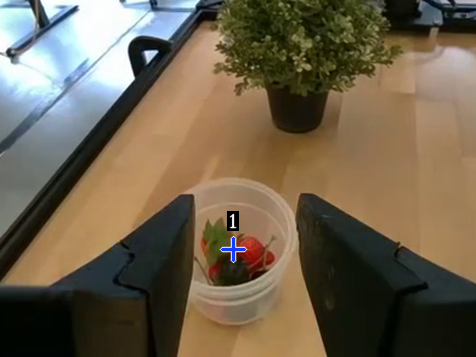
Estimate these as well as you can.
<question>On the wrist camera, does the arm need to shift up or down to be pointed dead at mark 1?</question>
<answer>Down</answer>
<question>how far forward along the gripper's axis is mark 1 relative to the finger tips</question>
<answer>19.3 centimetres</answer>
